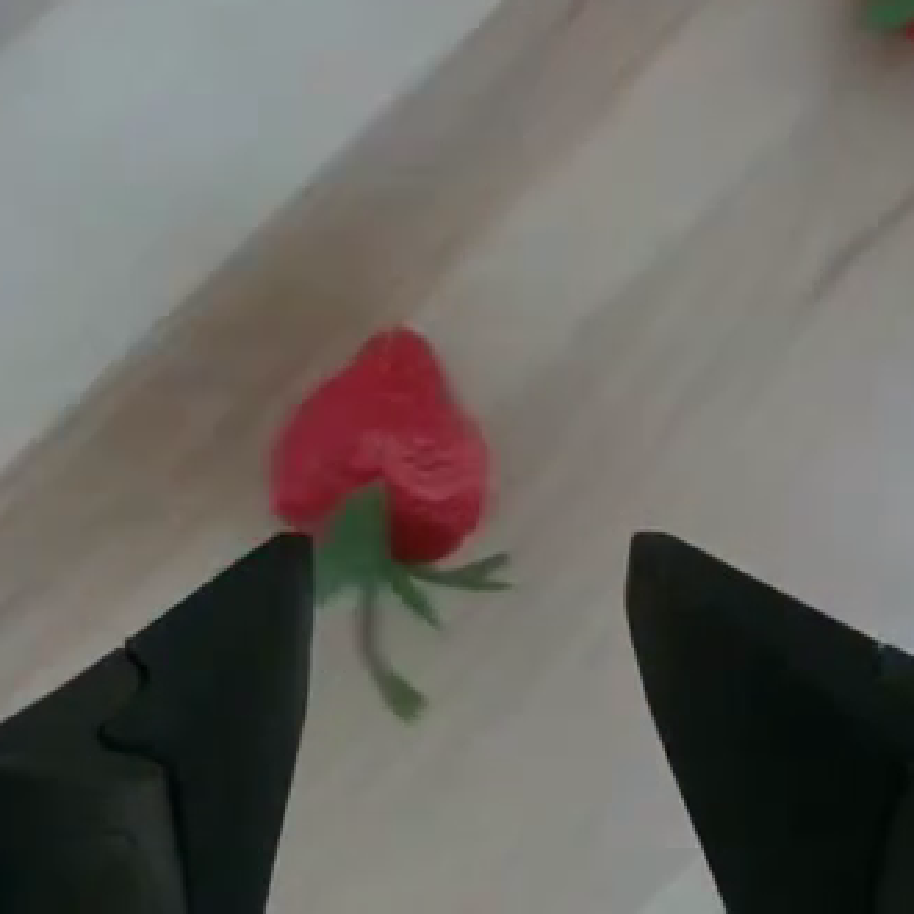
The alignment correction needed for the red strawberry at <386, 458> in the tool frame is 0.012 m to the left and 0.010 m up.
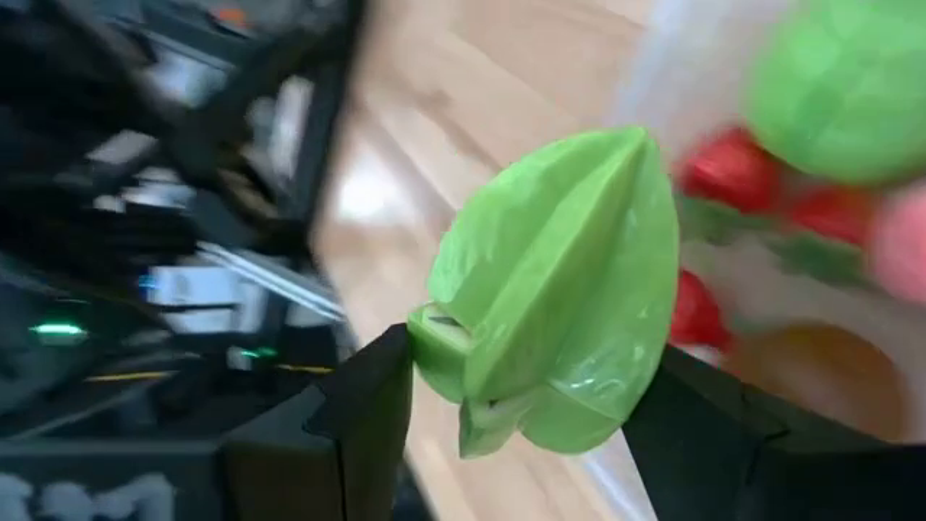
The alignment correction needed for the green star-shaped fruit at <565, 306> in the tool frame is 0.006 m to the right and 0.021 m up.
